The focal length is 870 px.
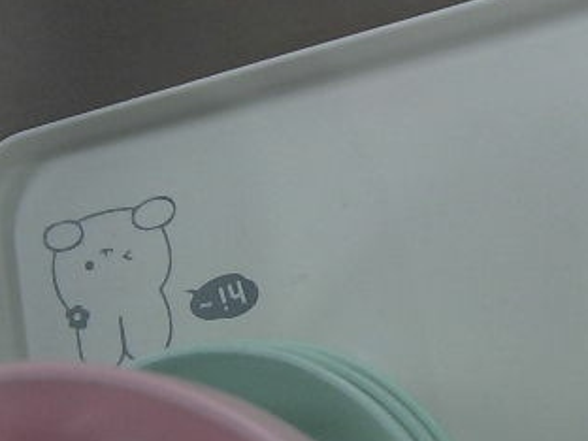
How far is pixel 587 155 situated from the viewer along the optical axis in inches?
11.05

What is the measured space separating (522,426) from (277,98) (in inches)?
5.82

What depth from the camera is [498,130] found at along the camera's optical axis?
0.294 meters

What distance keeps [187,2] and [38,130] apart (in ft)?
0.261

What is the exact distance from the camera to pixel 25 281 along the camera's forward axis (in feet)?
1.195

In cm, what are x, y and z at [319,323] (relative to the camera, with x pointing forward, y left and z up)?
(31.2, -0.9, -3.7)

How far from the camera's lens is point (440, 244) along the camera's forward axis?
297 millimetres

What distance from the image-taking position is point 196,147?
1.116 ft

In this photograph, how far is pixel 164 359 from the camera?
31.2 cm

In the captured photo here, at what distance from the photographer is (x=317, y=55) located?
32.1 cm

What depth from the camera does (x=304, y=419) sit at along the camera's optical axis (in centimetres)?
29.0

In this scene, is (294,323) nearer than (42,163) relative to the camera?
Yes

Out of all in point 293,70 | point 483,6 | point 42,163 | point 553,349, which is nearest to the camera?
point 553,349

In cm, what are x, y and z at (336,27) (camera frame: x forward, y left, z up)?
(32.4, -1.6, 7.1)

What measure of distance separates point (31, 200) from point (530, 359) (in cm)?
21.1

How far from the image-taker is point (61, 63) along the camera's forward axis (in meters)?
0.371

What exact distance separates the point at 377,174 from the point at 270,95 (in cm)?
5.3

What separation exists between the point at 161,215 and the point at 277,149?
0.054m

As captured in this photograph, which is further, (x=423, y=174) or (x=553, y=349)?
(x=423, y=174)

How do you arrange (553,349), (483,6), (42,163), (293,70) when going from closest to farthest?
(553,349) < (483,6) < (293,70) < (42,163)

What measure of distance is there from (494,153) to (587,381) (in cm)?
8.2

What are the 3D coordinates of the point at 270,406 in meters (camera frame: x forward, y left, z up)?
(0.294, 0.008, -0.063)

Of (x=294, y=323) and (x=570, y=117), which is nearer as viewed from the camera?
(x=570, y=117)
